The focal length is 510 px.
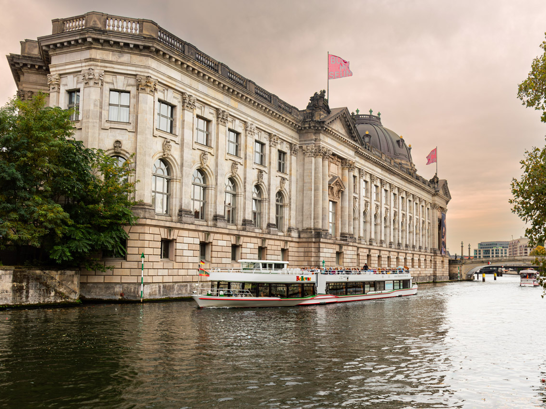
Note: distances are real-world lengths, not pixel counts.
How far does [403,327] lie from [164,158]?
80.2ft

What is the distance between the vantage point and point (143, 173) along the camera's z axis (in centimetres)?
3966

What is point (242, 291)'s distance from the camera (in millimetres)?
36664

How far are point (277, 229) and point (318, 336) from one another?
117 feet

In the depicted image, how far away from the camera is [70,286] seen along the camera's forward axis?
1360 inches

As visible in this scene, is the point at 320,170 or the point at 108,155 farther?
the point at 320,170

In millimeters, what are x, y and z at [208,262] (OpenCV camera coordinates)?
(-5848, 5225, 45848)

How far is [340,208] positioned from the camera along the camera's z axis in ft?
234

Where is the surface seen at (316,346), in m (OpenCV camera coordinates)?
(1.73, 5.73, 20.29)

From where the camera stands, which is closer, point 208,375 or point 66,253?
point 208,375

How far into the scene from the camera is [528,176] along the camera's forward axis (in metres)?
16.4

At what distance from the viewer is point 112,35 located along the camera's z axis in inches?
1547

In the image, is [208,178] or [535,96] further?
[208,178]

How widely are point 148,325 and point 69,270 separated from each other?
40.8 ft

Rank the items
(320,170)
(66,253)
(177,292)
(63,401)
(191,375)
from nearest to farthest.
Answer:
(63,401)
(191,375)
(66,253)
(177,292)
(320,170)

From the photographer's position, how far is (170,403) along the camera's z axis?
39.6 feet

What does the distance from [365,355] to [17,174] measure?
23.5 metres

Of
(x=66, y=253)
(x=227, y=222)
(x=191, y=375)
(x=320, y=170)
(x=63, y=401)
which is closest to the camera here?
(x=63, y=401)

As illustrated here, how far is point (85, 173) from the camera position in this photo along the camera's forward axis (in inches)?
1395

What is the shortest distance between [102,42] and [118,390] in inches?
1293

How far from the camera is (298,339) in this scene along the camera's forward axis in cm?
2202

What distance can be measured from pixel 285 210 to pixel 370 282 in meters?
14.8

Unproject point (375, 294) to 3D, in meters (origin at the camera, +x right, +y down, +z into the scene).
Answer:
(10.34, 9.11, 50.81)
